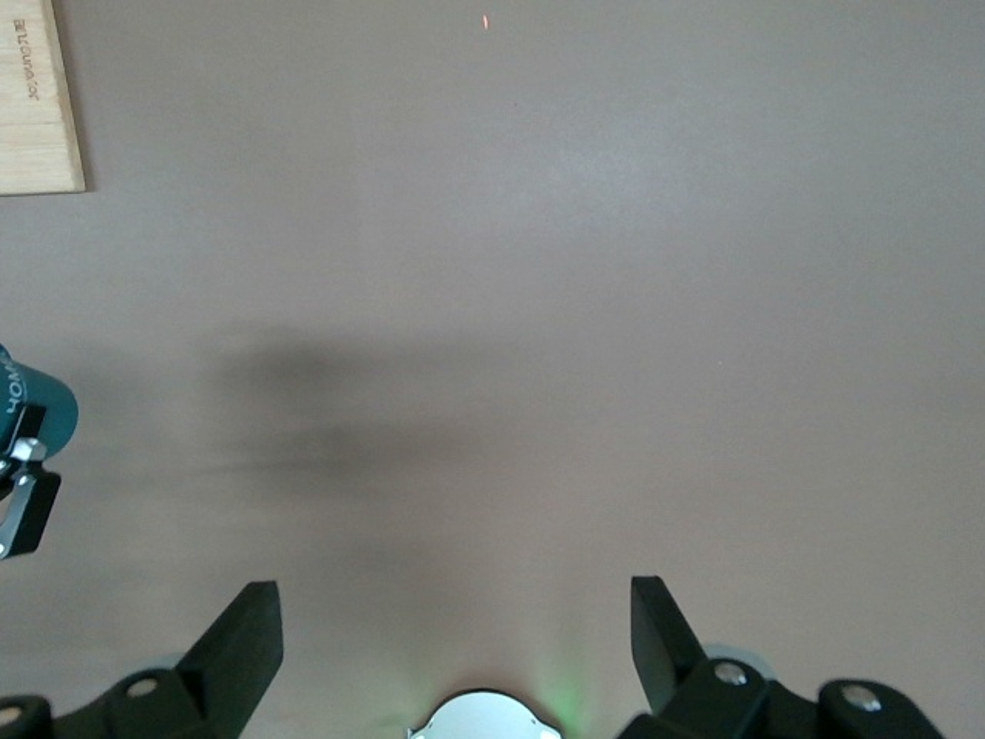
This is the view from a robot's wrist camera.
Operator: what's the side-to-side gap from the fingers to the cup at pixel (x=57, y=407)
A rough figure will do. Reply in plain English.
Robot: The side offset from the fingertips to the cup at pixel (x=57, y=407) works out to 0.31 metres to the left.
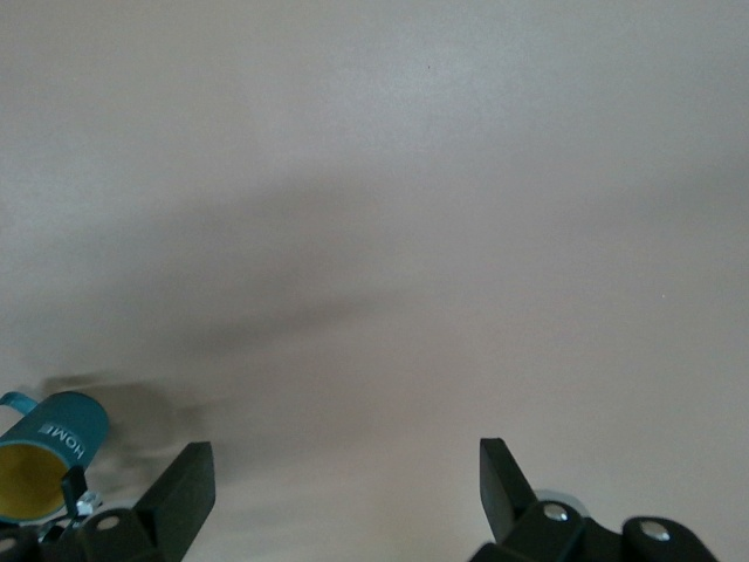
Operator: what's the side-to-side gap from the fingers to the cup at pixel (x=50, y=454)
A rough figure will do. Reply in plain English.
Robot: The side offset from the fingertips to the cup at pixel (x=50, y=454) works out to 0.28 metres to the left.
